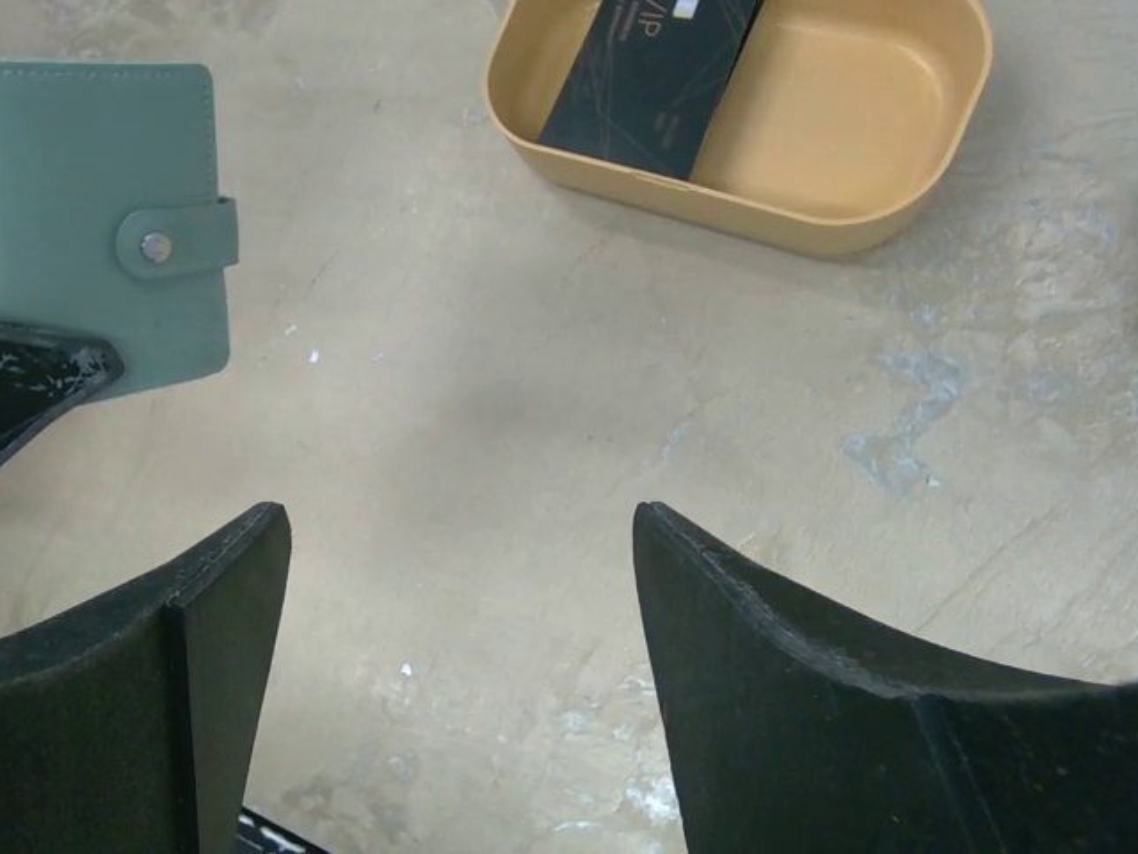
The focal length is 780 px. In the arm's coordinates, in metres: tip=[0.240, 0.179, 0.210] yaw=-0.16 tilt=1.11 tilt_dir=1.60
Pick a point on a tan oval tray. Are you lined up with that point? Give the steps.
Tan oval tray: pixel (843, 114)
Where the gripper would land if lowered straight down: (634, 548)
Offset right in the image ≈ 0.096 m
Offset up in the image ≈ 0.177 m
Image right, in the arm's axes = (cos(yaw), sin(yaw)) = (cos(-0.16), sin(-0.16)) = (0.987, -0.159)
Image up, in the arm's axes = (-sin(yaw), cos(yaw)) = (0.159, 0.987)
Move = offset right × image right + offset up × image up = 0.096 × (0.987, -0.159) + 0.177 × (0.159, 0.987) = (0.123, 0.159) m
Target = tip + move = (0.240, 0.179) + (0.123, 0.159) = (0.363, 0.338) m
Length of the move = √(0.123² + 0.159²) = 0.201 m
Lined up (within 0.02 m)? 0.201 ≥ 0.02, so no
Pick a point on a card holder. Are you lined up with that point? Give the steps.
Card holder: pixel (100, 223)
Where the gripper would land if lowered straight down: (634, 548)
Offset right in the image ≈ -0.130 m
Offset up in the image ≈ 0.097 m
Image right, in the arm's axes = (cos(yaw), sin(yaw)) = (cos(-0.16), sin(-0.16)) = (0.987, -0.159)
Image up, in the arm's axes = (-sin(yaw), cos(yaw)) = (0.159, 0.987)
Move = offset right × image right + offset up × image up = -0.130 × (0.987, -0.159) + 0.097 × (0.159, 0.987) = (-0.113, 0.116) m
Target = tip + move = (0.240, 0.179) + (-0.113, 0.116) = (0.127, 0.295) m
Length of the move = √((-0.113)² + 0.116²) = 0.162 m
Lined up (within 0.02 m)? 0.162 ≥ 0.02, so no
